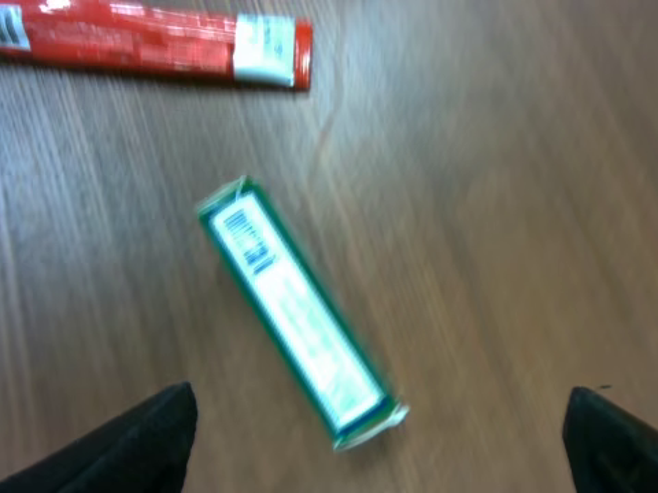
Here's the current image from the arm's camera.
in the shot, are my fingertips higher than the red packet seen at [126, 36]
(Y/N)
N
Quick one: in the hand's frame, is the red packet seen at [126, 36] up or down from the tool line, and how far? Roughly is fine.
up by 7 centimetres
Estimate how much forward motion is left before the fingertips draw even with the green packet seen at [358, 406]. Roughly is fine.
4 centimetres
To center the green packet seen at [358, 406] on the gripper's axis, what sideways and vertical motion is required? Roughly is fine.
left by 1 centimetre and down by 4 centimetres
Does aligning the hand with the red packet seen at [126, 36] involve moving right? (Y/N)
N
